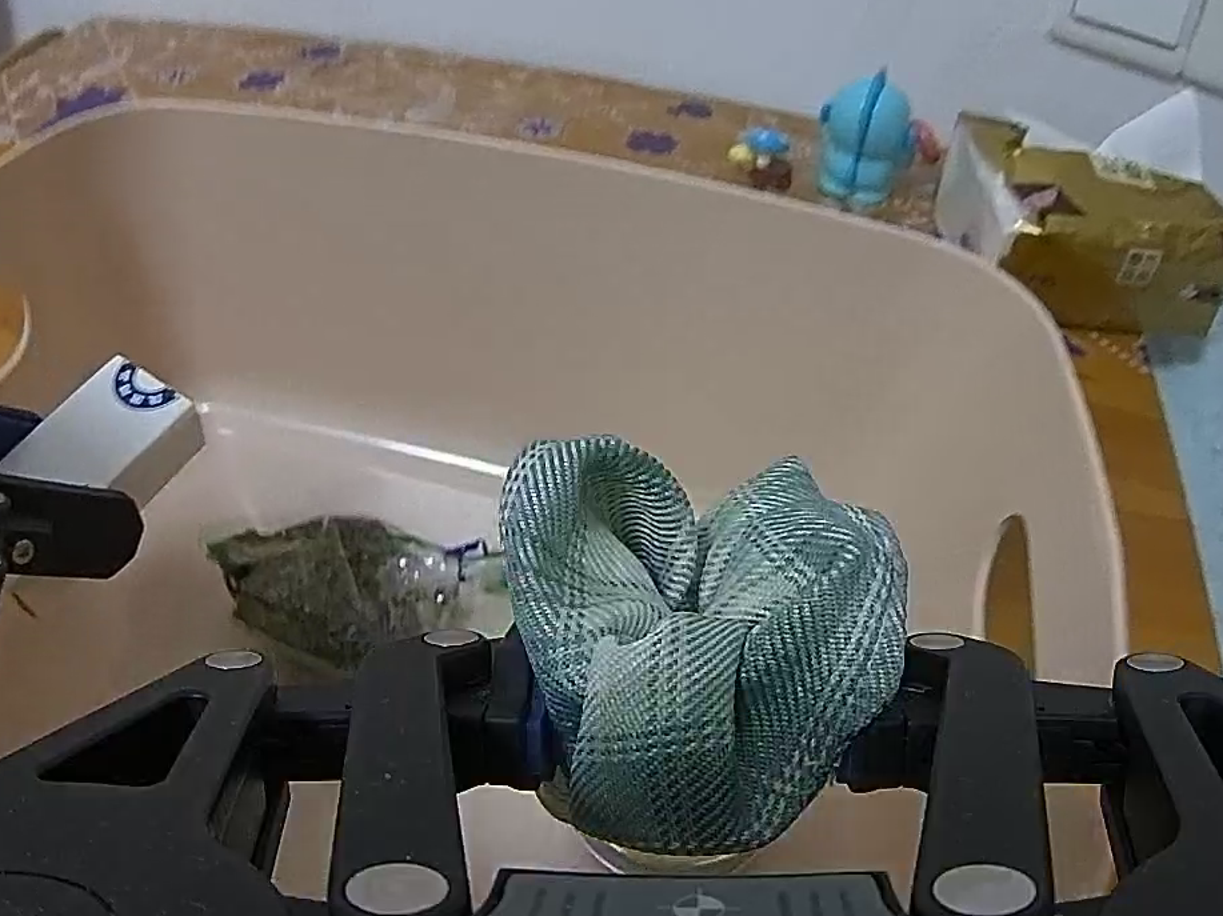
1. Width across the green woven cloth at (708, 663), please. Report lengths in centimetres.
4.0 centimetres
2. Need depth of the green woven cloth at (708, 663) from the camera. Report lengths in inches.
3.7 inches
